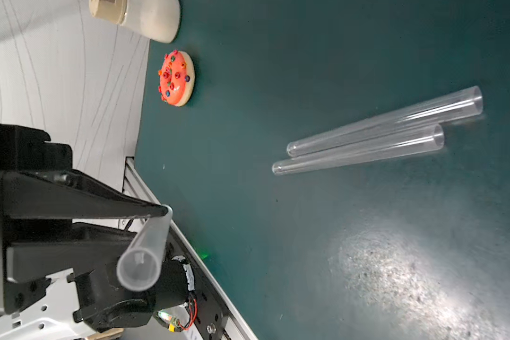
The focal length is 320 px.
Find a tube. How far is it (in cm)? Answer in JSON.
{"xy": [460, 104], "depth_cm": 19.2}
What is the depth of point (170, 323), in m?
0.491
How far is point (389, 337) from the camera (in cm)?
23.5
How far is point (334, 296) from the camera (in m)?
0.272
